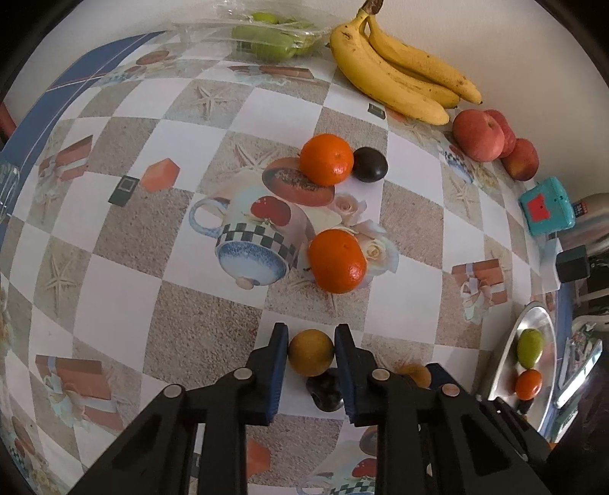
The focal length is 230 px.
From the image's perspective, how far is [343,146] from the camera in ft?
0.455

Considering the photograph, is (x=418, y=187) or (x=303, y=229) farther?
(x=418, y=187)

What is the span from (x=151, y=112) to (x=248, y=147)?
11.0cm

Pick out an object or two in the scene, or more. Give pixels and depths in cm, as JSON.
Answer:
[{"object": "brown round fruit", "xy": [310, 352], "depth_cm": 11.6}, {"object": "dark plum", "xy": [370, 165], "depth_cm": 15.4}]

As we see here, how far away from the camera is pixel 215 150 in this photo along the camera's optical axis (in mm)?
149

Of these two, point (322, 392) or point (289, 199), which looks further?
point (289, 199)

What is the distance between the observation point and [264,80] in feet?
0.572

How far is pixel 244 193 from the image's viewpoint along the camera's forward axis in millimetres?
148

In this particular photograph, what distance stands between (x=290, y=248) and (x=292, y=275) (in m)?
0.018

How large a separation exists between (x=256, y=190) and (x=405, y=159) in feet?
0.461

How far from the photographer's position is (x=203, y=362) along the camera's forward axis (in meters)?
0.120

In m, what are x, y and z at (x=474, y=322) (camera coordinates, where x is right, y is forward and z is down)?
(0.154, 0.174, 0.050)

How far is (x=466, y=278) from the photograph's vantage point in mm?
180

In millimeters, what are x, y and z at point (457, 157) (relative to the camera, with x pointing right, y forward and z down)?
(181, 219, -135)

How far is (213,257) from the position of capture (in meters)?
0.135

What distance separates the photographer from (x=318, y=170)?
0.141 metres

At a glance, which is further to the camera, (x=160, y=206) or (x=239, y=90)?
(x=239, y=90)

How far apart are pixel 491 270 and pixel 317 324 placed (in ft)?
0.648
